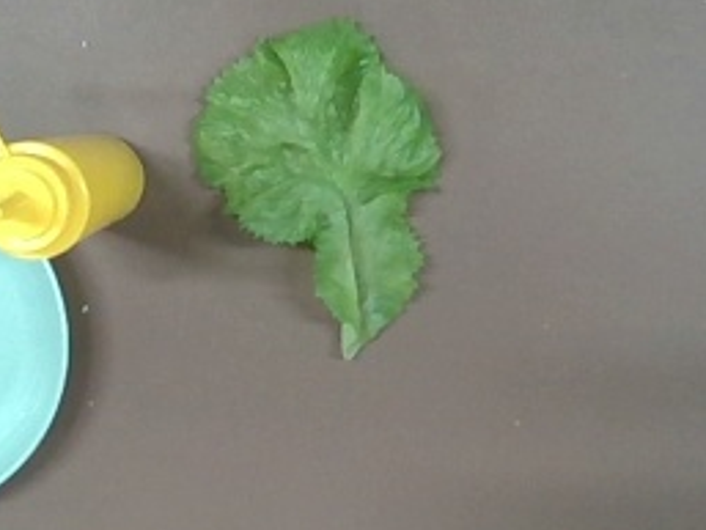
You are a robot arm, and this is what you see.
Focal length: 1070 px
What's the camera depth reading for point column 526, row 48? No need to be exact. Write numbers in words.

Fifty-five centimetres.

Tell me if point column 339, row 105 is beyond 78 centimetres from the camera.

No.

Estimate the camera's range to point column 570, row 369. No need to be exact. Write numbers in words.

Fifty-seven centimetres.

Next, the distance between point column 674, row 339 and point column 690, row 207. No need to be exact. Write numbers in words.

Seven centimetres.

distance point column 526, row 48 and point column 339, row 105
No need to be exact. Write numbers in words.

Ten centimetres.

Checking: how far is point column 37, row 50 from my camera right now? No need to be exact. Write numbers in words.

Fifty-five centimetres.

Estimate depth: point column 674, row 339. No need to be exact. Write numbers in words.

Fifty-seven centimetres.

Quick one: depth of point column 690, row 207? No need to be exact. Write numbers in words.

Fifty-six centimetres.

